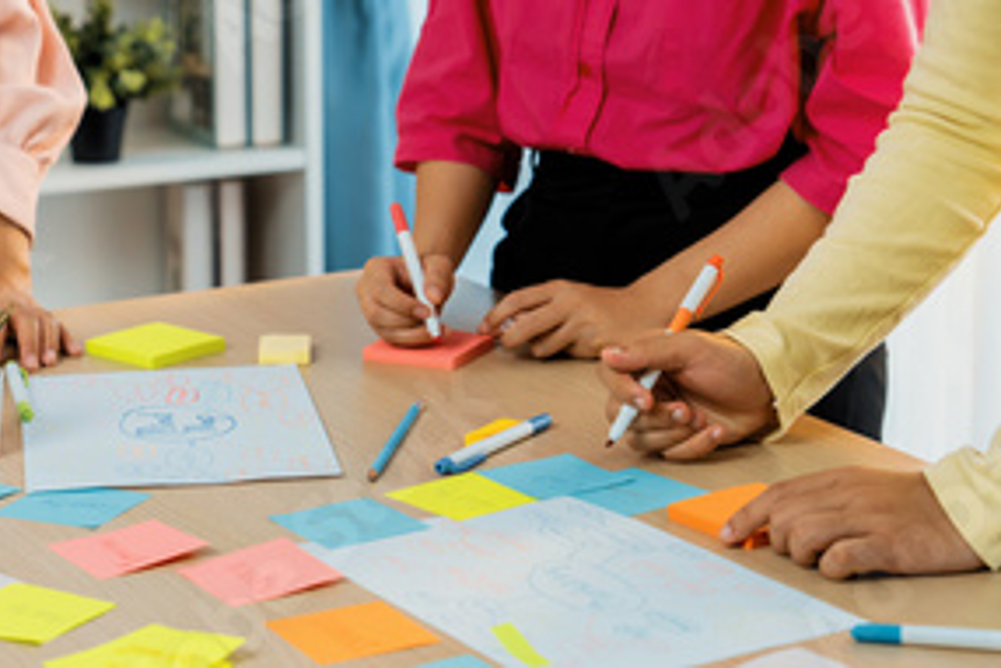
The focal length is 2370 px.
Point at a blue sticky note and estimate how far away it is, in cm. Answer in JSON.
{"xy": [348, 522], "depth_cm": 157.4}
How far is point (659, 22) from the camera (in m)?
1.98
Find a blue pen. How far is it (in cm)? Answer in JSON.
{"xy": [978, 638], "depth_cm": 137.9}
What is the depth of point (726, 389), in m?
1.70
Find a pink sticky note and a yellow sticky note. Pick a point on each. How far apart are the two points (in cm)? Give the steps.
Pink sticky note: at (260, 571), depth: about 149.2 cm
Yellow sticky note: at (26, 613), depth: about 143.3 cm
Difference across the image: about 14.1 cm
Depth difference = 149.2 - 143.3 = 5.9 cm
Straight-line distance = sqrt(difference across the image^2 + depth difference^2) = sqrt(14.1^2 + 5.9^2) = 15.3 cm
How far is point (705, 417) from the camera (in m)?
1.72
